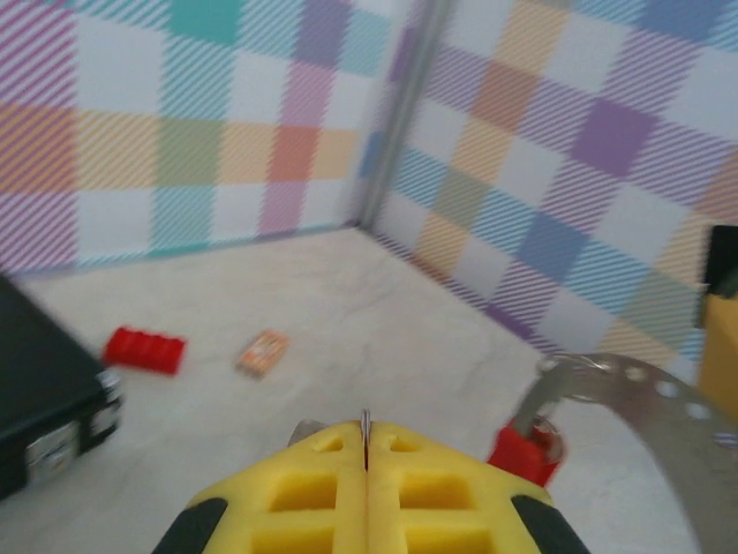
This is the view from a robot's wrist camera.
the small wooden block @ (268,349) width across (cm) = 3.3
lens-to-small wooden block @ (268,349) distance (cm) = 46.3
